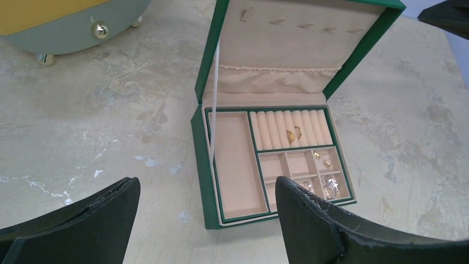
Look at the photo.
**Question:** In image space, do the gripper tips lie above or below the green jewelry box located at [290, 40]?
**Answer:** below

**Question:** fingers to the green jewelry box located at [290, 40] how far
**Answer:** 255 mm

